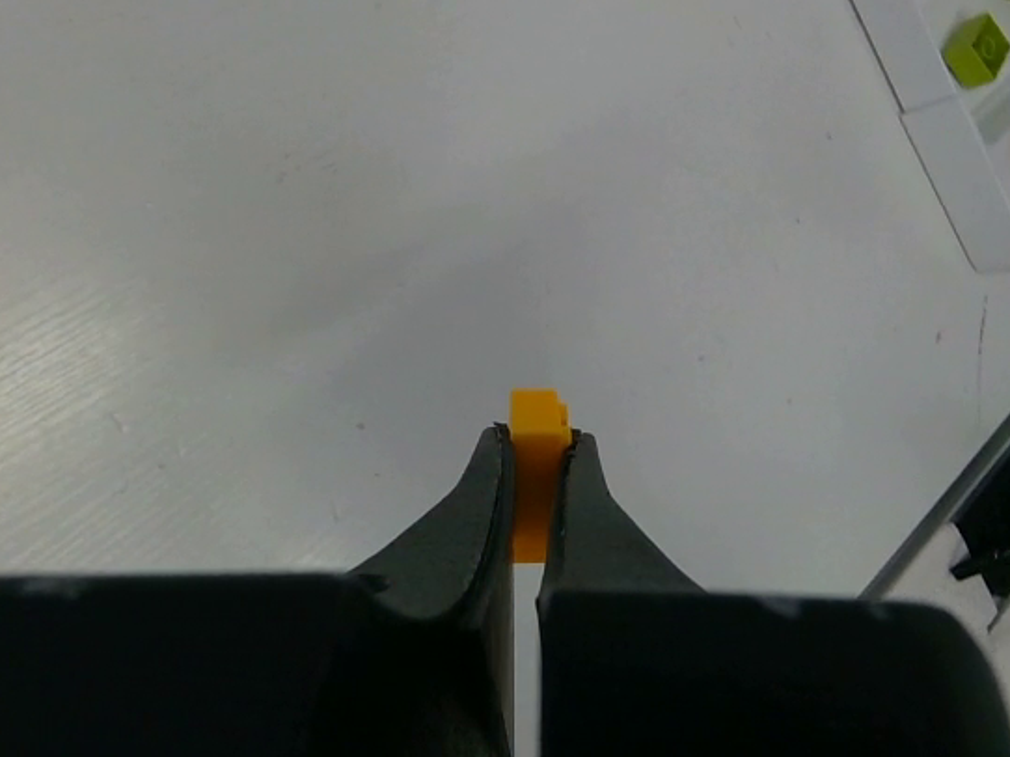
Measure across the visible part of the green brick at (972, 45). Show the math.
Physical size ≈ 4.0 cm
Opposite edges: (960, 27), (994, 78)
Apparent size = sqrt((994 - 960)^2 + (78 - 27)^2) = 61 px
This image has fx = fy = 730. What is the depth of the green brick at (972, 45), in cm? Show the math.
Distance from the camera = focal length * physical size / apparent size = 730 * 4.0 / 61 = 47.9 cm
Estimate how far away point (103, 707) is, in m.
0.03
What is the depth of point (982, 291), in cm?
50.6
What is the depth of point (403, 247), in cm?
32.7
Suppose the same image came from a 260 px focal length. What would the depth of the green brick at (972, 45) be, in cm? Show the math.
Distance from the camera = focal length * physical size / apparent size = 260 * 4.0 / 61 = 17.0 cm
